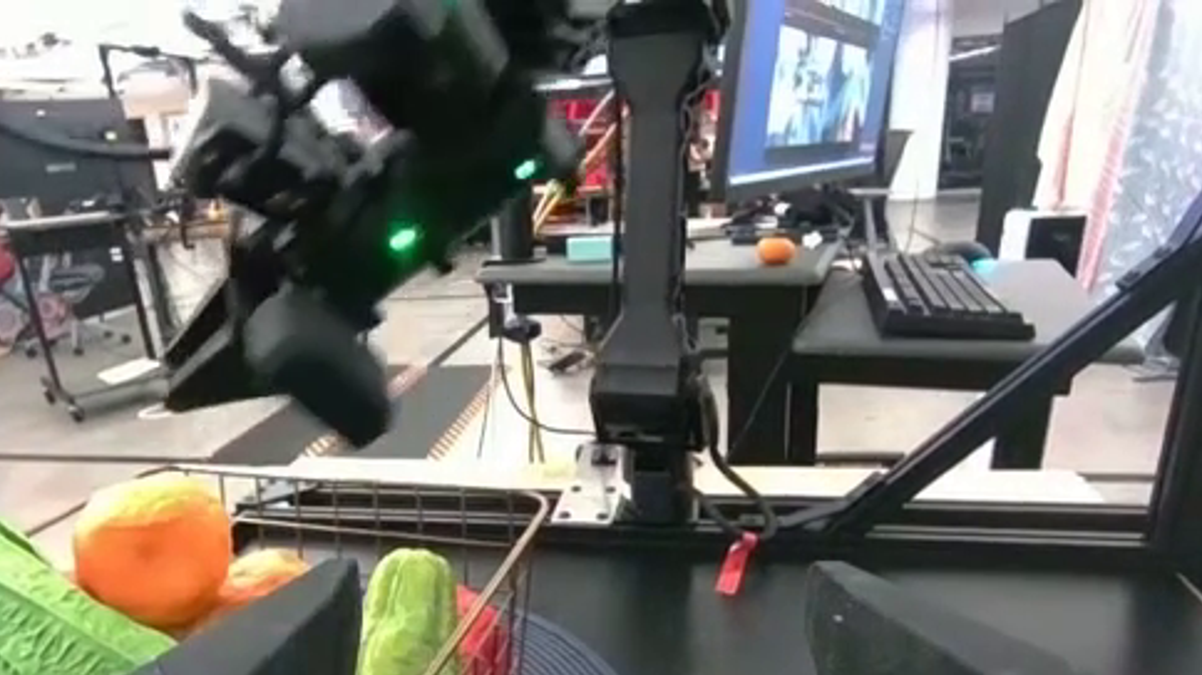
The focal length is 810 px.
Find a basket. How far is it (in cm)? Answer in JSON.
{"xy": [334, 519], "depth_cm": 69.3}
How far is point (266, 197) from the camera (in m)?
0.304
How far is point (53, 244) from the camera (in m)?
3.661
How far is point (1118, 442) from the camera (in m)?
2.591
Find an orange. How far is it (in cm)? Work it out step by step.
Location: (150, 544)
Edge pixels: (77, 521), (223, 570)
Size in the image = √((223 − 77)² + (570 − 521)²) = 154 px
True size ≈ 7.2 cm
Depth = focal length × true size / size in the image = 810 × 7.2 / 154 = 37.9 cm
